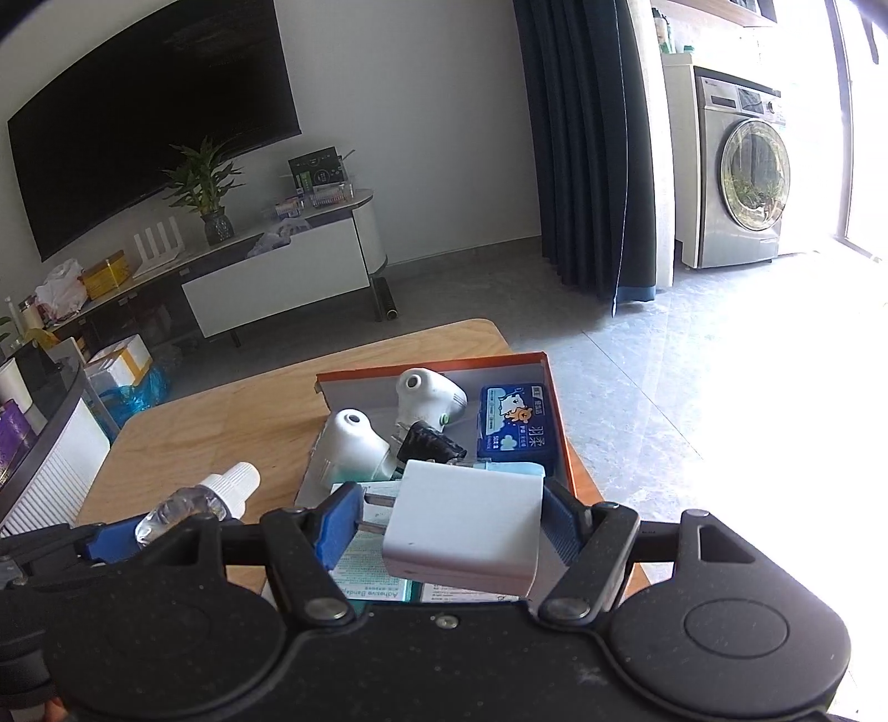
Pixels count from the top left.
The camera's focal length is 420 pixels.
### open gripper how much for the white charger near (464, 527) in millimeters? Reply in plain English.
41 millimetres

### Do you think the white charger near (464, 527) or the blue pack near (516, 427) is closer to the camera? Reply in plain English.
The white charger, I think.

